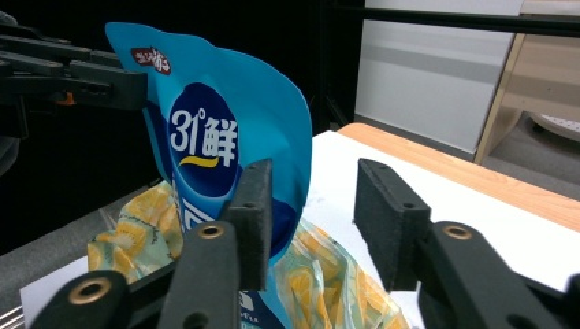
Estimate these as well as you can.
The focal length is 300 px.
Order the bag at pixel 219,144 and pixel 66,220 by distance to the camera: which is closest?
the bag at pixel 219,144
distance from camera to pixel 54,148?
approx. 1.026 meters
If you measured from the camera, how much farther would pixel 386,28 be than pixel 538,108?
approx. 0.267 meters
Can you tell how far pixel 478,248 is from the camera?
approx. 0.061 meters
